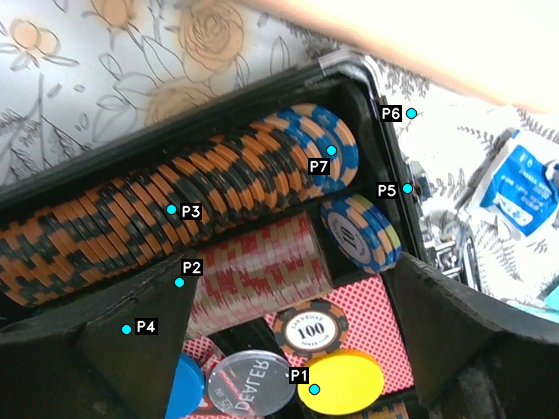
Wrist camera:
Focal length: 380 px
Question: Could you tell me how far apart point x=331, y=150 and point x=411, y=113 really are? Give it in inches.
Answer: 2.3

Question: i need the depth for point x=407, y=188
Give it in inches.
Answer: 5.8

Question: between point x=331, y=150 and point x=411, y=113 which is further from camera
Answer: point x=411, y=113

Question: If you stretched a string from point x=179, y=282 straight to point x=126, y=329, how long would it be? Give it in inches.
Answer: 1.5

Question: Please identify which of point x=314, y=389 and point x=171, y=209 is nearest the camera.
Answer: point x=171, y=209

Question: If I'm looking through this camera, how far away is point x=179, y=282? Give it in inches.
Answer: 5.0

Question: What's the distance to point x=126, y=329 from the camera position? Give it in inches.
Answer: 3.5

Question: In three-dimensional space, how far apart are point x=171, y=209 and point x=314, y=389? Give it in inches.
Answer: 5.4

